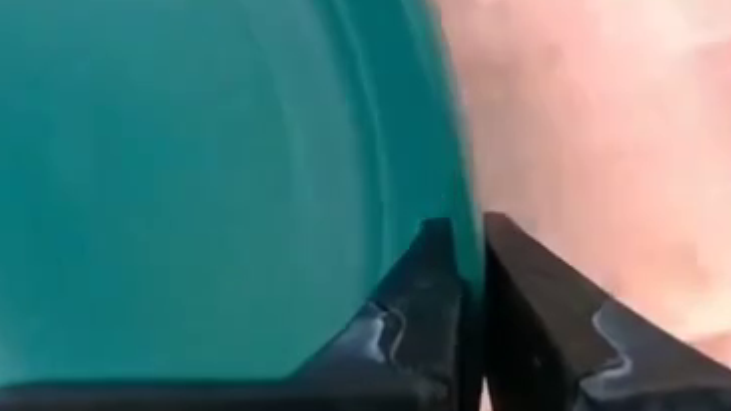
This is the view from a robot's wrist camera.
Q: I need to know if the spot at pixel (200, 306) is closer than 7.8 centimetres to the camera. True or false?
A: False.
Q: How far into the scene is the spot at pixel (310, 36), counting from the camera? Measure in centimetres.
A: That's 12.5 centimetres.
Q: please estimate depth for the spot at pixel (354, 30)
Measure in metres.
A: 0.121 metres, roughly.
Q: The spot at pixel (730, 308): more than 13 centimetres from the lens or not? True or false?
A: True.
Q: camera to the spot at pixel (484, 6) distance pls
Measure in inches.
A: The depth is 7.3 inches.
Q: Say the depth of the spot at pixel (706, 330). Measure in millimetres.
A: Somewhere near 182 millimetres.
